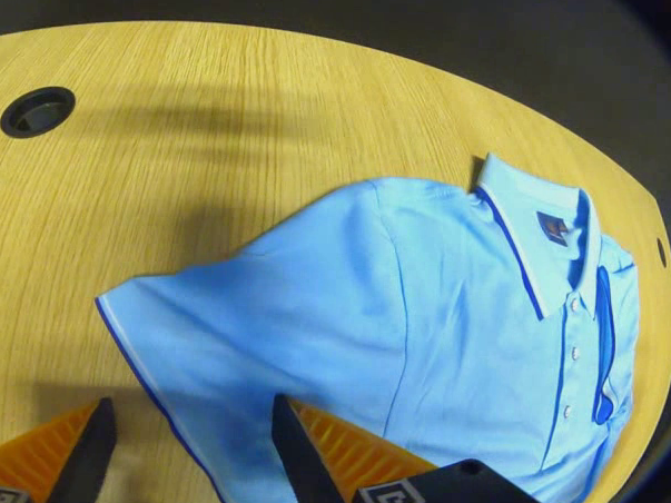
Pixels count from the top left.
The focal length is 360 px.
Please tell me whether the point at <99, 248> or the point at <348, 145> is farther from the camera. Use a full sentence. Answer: Between the point at <99, 248> and the point at <348, 145>, the object deeper in the scene is the point at <348, 145>.
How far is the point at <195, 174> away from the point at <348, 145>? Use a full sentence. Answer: The distance from the point at <195, 174> to the point at <348, 145> is 10.2 cm.
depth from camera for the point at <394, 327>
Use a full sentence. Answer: The point at <394, 327> has a depth from the camera of 17.8 cm.
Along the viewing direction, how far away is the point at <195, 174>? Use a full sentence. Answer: The camera is separated from the point at <195, 174> by 18.0 cm.
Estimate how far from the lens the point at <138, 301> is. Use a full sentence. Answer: The camera's distance to the point at <138, 301> comes out to 13.6 cm.
